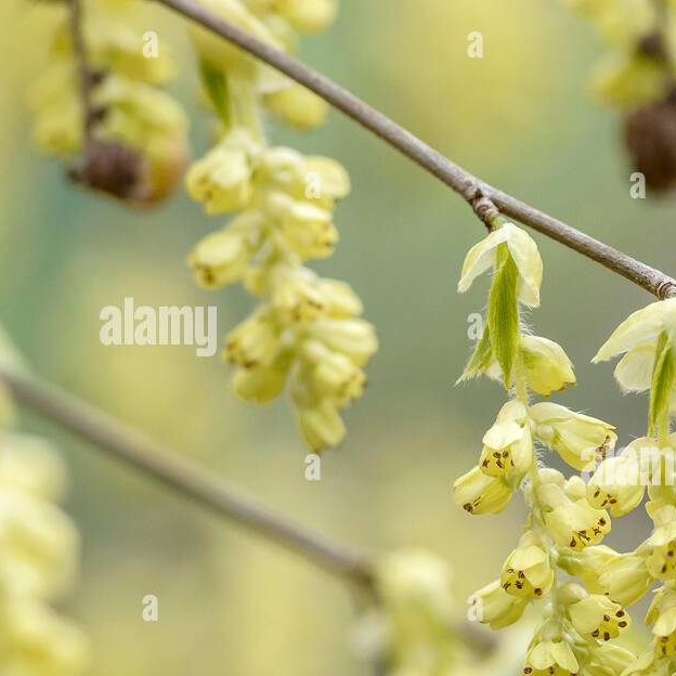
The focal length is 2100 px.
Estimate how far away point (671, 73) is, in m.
0.230
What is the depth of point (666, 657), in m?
0.166
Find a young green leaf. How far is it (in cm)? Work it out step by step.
Location: (504, 314)
Opposite edges: (503, 245), (508, 388)
Size in pixels = √((508 − 503)² + (388 − 245)²) = 143 px
True size ≈ 1.1 cm
Depth = focal length × true size / size in pixels = 2100 × 1.1 / 143 = 16.2 cm
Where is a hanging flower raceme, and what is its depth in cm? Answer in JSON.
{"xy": [542, 491], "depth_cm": 16.6}
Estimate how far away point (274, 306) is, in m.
0.183
